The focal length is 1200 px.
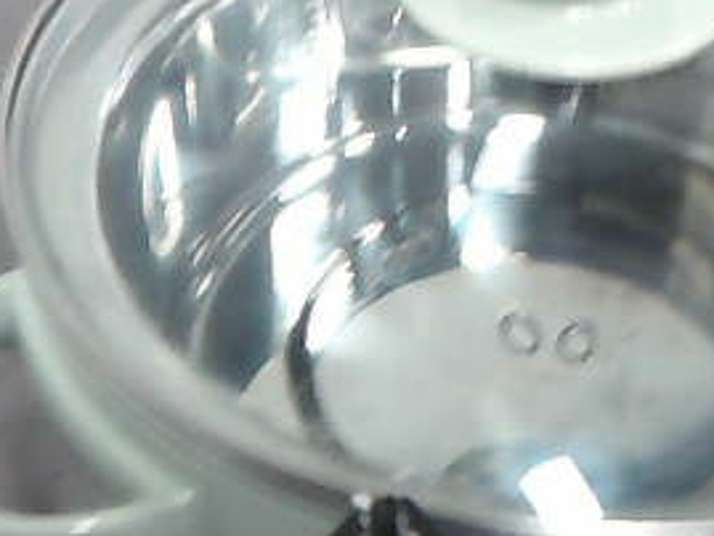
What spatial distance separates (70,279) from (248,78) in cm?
10.7

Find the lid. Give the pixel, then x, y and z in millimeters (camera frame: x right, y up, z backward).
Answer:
(311, 57), at (-12, 58, -334)

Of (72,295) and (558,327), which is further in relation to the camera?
(558,327)

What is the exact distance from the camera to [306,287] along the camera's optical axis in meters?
0.32

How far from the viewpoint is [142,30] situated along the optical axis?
31.1 cm

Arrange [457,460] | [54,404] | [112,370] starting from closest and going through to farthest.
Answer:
1. [112,370]
2. [54,404]
3. [457,460]

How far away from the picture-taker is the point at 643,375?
302 mm

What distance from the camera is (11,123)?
0.877ft

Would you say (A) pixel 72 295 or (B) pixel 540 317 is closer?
(A) pixel 72 295

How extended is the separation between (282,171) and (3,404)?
0.13m

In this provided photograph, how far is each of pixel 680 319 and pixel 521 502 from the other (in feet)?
0.44

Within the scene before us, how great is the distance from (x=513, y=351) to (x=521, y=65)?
0.11 metres

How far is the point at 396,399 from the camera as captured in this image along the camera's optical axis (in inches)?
11.88

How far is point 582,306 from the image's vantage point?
31.9 cm

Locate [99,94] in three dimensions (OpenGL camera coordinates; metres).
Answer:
(-0.062, 0.042, -0.295)

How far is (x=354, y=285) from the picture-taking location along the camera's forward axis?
0.33m

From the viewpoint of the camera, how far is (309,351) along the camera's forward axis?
0.31m

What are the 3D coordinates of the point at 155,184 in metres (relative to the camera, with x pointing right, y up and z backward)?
(-0.049, 0.020, -0.294)
